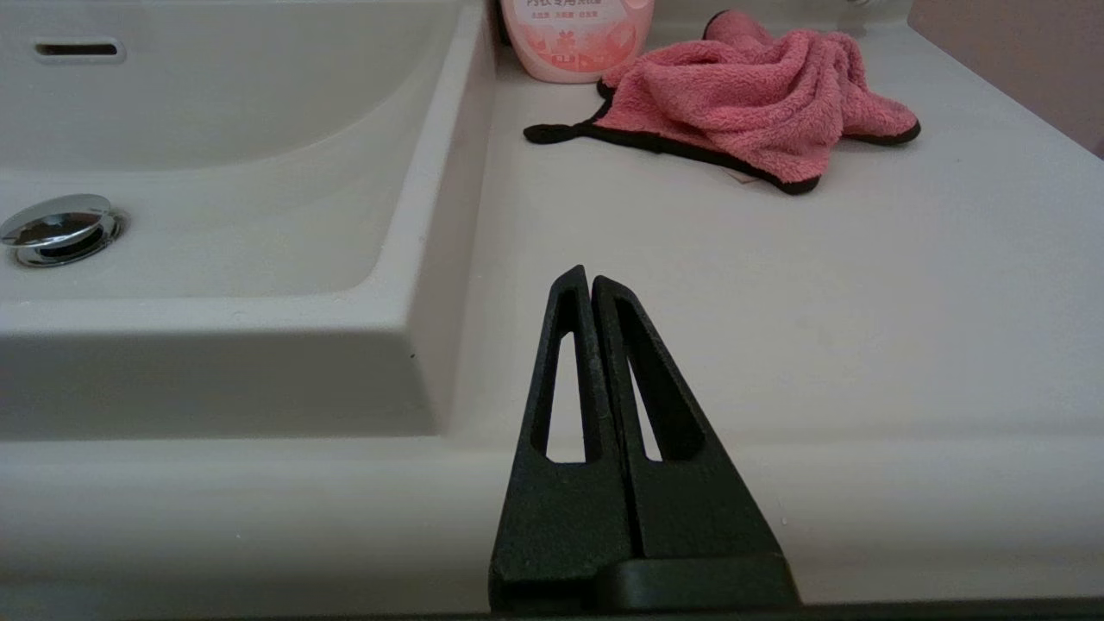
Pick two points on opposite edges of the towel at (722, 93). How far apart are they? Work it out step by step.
Real span: about 19.8 cm
Edges: (609, 71), (918, 133)
Span in pixels = sqrt((918 - 609)^2 + (133 - 71)^2) = 315 px
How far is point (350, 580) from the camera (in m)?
0.177
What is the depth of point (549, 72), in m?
0.400
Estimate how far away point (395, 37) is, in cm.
39.1
